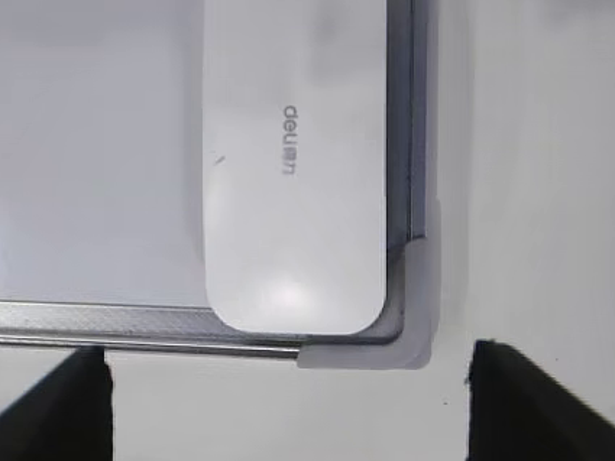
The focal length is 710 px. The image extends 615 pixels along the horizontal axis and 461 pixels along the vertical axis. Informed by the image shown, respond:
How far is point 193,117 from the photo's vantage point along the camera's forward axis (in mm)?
278

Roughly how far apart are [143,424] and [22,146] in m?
0.123

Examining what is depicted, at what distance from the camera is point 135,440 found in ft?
0.943

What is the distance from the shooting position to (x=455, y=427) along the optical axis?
0.270m

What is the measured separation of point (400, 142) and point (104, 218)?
12.0cm

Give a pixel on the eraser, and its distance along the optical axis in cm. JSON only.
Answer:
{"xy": [295, 136], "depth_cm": 23.7}

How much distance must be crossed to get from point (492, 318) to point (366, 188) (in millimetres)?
77

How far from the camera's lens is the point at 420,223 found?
0.259 m

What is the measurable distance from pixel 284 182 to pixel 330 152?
18 mm

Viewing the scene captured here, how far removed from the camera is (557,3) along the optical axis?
0.868 ft

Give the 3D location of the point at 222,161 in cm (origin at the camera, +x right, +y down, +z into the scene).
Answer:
(-2.9, -2.3, 23.9)

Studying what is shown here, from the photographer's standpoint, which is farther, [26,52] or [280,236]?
[26,52]

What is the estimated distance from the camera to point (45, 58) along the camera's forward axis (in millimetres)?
287

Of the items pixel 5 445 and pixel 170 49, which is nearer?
pixel 5 445

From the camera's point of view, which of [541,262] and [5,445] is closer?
[5,445]

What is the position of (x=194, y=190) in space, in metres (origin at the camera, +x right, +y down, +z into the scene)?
(-0.044, -0.016, 0.278)

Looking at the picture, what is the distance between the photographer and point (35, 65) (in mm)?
287

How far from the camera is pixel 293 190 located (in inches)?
9.28
